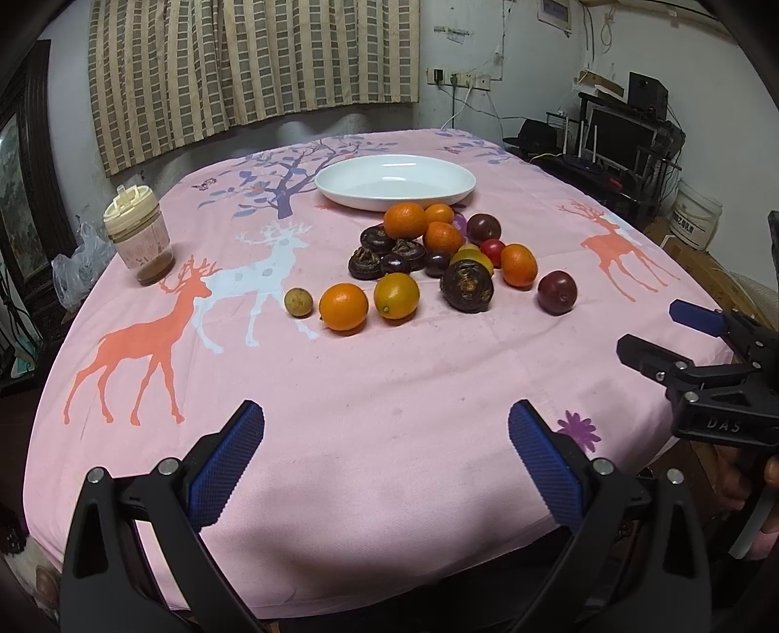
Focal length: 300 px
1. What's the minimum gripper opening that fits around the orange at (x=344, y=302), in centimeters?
From the image, the width of the orange at (x=344, y=302) is estimated at 3.8 cm.
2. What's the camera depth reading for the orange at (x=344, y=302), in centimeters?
Seen from the camera, the orange at (x=344, y=302) lies at a depth of 22.6 cm.
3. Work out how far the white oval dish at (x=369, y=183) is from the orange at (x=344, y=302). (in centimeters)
A string stretched from the white oval dish at (x=369, y=183) to the orange at (x=344, y=302) would measure 34.2 cm.
